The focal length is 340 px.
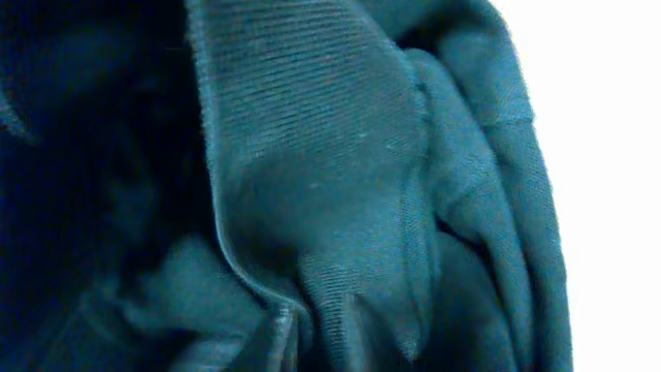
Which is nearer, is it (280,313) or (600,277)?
(280,313)

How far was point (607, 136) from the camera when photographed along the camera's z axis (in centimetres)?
18.8

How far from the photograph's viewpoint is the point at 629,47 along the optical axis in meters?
0.19

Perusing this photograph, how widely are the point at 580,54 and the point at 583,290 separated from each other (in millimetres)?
134

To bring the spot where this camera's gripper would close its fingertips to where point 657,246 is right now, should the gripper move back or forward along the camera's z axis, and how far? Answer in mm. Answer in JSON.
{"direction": "forward", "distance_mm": 101}

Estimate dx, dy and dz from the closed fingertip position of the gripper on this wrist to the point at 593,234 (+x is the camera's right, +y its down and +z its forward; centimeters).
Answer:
(15.3, -0.7, 9.6)

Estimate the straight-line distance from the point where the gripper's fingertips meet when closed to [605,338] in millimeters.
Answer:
201

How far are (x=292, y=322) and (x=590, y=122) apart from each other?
0.667ft

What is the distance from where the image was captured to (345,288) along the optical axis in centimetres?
11.0

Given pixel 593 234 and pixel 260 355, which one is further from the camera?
pixel 593 234

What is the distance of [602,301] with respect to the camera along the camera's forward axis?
0.19 m

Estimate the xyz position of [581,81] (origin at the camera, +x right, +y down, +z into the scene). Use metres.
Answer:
(0.142, -0.058, 0.184)

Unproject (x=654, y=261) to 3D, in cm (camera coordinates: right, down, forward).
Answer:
(19.3, 4.5, 19.6)

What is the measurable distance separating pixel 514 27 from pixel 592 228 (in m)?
0.12

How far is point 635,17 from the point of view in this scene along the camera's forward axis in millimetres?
185

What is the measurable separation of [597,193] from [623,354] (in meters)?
0.10

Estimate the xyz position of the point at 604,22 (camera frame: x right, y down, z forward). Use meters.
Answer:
(0.153, -0.090, 0.183)

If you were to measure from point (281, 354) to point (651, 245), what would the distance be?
0.24 metres

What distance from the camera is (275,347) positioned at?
2.43 inches

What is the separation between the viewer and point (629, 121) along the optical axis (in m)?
0.19

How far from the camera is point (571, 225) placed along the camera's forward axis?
0.19 metres

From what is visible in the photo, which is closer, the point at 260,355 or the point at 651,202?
the point at 260,355

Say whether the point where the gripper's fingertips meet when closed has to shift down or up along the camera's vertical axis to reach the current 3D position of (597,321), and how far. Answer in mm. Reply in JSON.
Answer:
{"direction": "down", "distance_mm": 45}

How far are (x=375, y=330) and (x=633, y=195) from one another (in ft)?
0.69

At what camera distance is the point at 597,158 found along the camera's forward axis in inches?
7.41
